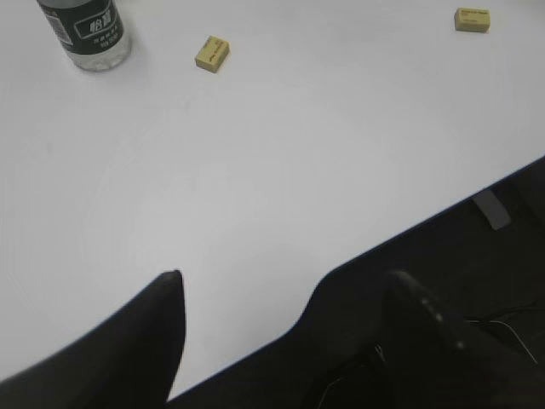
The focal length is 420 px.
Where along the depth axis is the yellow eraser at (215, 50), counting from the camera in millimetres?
It's about 405 mm away.
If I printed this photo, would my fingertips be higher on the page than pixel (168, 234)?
No.
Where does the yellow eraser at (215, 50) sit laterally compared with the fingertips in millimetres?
60 mm left, approximately.
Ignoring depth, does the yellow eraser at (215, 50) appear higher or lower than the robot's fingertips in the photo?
In the photo, the yellow eraser at (215, 50) appears higher than the robot's fingertips.
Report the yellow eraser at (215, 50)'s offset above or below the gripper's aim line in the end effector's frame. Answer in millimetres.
Move the gripper 55 mm up.
